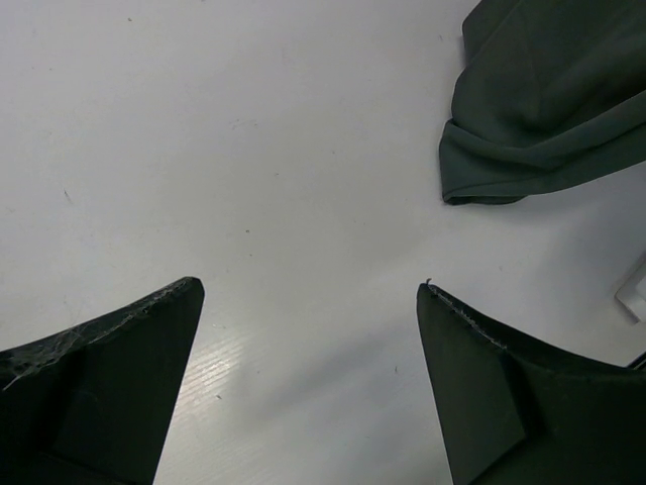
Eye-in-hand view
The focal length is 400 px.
From the camera's point of view, which is nearer: pixel (550, 350) or pixel (151, 462)? -> pixel (550, 350)
What's the z-distance of pixel (107, 382) from the camera (cm)? -> around 8.8 centimetres
How far does the camera sit from pixel (639, 188) (cm)? -> around 44.0 centimetres
